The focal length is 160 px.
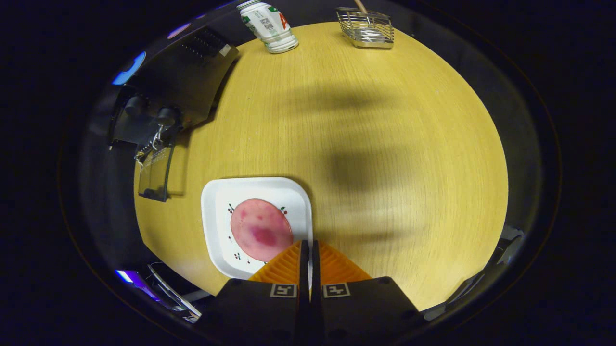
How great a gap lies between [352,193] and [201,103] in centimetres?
26.6

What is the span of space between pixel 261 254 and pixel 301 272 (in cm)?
9.2

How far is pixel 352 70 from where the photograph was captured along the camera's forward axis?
155 millimetres

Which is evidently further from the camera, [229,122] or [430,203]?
[229,122]

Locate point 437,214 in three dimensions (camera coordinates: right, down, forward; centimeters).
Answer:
(12.6, 4.0, 11.8)

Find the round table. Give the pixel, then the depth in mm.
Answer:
[385,143], 140 mm

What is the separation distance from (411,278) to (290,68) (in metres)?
0.36

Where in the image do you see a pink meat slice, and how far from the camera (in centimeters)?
[261,230], 16.0 centimeters

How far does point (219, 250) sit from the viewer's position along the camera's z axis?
0.17 metres

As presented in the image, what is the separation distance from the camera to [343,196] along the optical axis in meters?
0.15

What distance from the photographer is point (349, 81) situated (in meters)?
0.15

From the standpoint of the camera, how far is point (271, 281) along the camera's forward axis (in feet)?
0.24

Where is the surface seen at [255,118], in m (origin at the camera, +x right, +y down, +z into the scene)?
(-0.074, -0.091, 0.185)

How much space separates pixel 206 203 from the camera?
176 mm

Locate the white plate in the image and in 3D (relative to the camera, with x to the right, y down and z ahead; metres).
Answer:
(214, 216), at (-0.135, 0.060, 0.183)

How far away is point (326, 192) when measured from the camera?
0.15 meters

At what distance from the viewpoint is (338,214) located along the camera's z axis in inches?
5.81

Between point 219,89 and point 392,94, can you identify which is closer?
point 392,94

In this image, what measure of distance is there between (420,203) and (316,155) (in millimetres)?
118

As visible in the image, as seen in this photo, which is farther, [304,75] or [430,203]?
[304,75]
